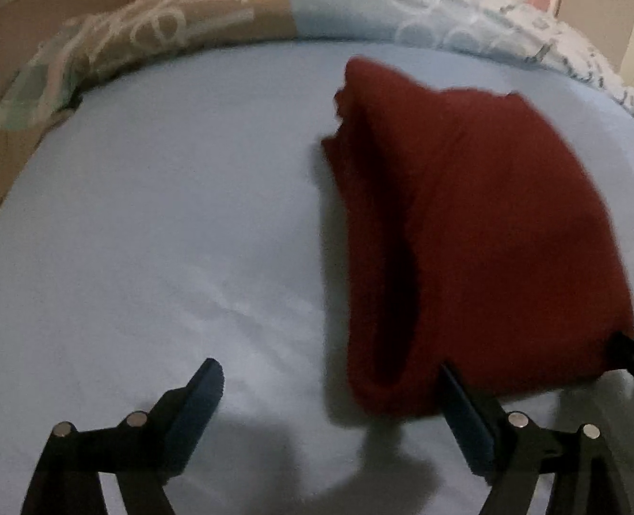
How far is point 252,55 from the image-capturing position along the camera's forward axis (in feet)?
1.423

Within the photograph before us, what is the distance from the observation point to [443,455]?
122 mm

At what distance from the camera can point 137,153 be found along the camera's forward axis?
284 millimetres

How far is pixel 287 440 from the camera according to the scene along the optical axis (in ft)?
0.436

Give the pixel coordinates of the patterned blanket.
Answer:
(143,35)

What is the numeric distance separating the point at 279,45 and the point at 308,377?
0.573m

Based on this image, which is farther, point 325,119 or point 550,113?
point 550,113

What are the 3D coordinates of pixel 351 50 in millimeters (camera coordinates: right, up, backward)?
(57, 366, -422)

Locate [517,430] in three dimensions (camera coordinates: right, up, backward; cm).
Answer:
(5.6, -4.7, -5.7)

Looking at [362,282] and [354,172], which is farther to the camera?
[354,172]

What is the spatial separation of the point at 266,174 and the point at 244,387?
170 millimetres

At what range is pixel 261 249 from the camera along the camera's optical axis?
7.84 inches

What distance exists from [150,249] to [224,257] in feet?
0.222

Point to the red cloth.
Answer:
(467,231)

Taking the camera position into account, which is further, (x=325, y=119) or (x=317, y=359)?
(x=325, y=119)

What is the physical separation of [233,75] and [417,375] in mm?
463

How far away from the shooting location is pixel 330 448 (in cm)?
13.0

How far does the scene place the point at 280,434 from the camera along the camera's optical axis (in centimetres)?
13.5

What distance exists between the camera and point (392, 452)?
0.127 metres

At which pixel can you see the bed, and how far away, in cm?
[157,231], 21.4 cm
